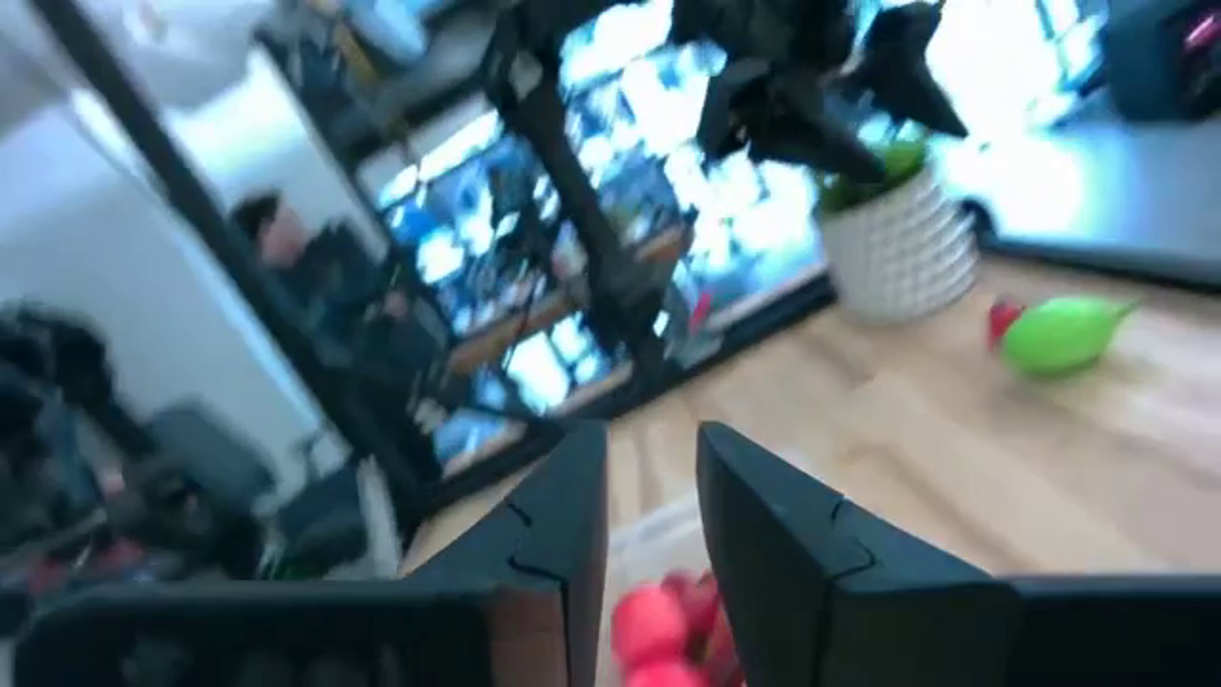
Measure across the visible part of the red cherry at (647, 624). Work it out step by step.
Physical size ≈ 4.0 cm
Edge pixels: (613, 633), (683, 615)
Apparent size = √((683 - 613)² + (633 - 615)²) = 72 px
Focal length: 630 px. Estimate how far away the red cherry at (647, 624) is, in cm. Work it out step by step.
Distance = focal length × physical size / apparent size = 630 × 4.0 / 72 = 35.0 cm
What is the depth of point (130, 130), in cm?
63.6
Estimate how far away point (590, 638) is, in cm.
8.0
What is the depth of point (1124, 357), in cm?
40.9
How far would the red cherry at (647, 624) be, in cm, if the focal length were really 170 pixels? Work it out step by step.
Distance = focal length × physical size / apparent size = 170 × 4.0 / 72 = 9.4 cm
